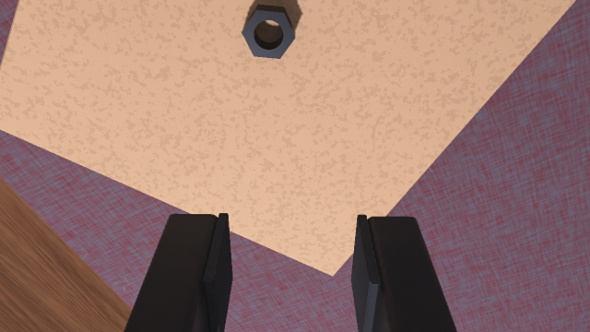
how far should the hand go to the side and up or down to be in front of the nut
Answer: left by 1.2 centimetres and up by 1.6 centimetres
How far is the box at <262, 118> displaced sideways from the gripper fingers?
Answer: left by 1.5 centimetres
Going 26 centimetres along the direction the fingers point: short of the nut still?
Answer: no
Is point <379, 20> left or right of the robot hand?
Answer: right
How far forward along the gripper's axis does point <173, 111> sit relative to the gripper's fingertips?
Answer: approximately 11.8 centimetres
sideways + vertical offset from gripper axis to point <586, 290>
Answer: right by 22.3 centimetres and down by 19.1 centimetres
What's the depth of the box in this frame?
Answer: approximately 22.5 centimetres
How far do the fingertips need to slide left or right to match up with point <173, 111>?
Answer: left by 5.7 centimetres
